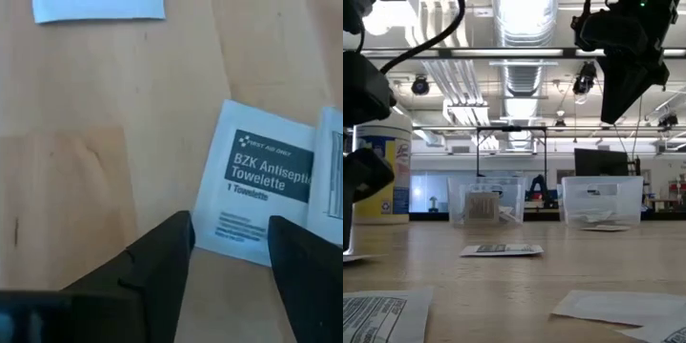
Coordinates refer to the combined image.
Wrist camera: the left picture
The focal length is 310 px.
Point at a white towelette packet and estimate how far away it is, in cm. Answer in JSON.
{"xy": [264, 186], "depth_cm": 11.6}
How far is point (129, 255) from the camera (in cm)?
7.4
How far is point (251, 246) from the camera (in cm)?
11.0
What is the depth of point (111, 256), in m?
0.10
